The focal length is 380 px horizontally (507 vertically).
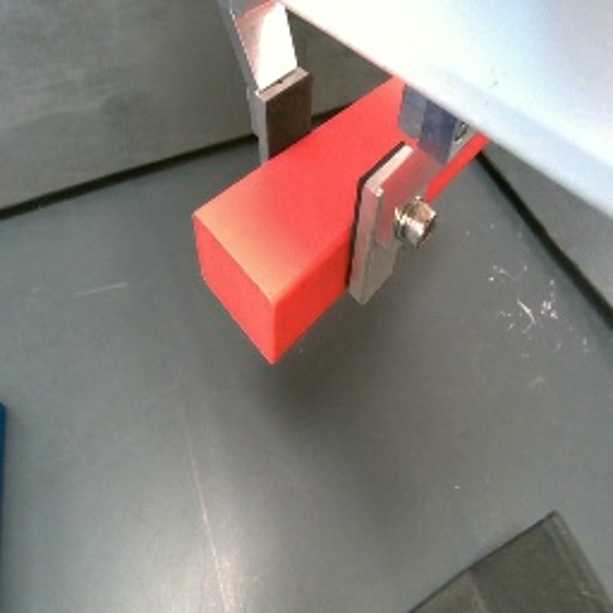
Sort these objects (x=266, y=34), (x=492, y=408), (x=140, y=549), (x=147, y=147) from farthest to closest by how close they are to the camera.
(x=147, y=147) > (x=492, y=408) > (x=140, y=549) > (x=266, y=34)

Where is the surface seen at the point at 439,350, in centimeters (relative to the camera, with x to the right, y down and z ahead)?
(8.1, 1.8, 21.7)

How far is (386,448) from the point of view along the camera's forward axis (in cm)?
19.0

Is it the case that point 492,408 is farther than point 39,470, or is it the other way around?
point 492,408

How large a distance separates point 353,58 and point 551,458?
0.824 feet

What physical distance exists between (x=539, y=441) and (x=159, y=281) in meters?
0.225

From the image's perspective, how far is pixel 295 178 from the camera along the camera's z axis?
0.452ft

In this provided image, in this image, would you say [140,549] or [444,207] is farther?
[444,207]

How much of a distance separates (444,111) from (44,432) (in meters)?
0.207

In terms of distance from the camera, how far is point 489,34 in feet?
0.209

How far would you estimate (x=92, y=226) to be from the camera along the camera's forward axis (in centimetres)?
24.7

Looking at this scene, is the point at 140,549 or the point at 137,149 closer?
the point at 140,549

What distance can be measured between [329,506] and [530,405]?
0.393 ft

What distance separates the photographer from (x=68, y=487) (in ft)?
0.575

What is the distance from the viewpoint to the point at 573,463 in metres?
0.191

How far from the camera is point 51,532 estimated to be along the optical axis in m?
0.166

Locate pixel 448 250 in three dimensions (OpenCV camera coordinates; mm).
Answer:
(101, -30, 252)

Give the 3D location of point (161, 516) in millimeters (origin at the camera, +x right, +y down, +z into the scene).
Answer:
(-63, 72, 172)

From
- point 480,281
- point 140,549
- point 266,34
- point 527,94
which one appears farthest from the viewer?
point 480,281

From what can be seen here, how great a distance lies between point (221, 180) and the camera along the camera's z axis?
0.271 meters

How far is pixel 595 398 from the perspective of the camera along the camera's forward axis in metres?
0.208

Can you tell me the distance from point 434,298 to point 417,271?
17 millimetres

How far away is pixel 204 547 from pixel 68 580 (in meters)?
0.058
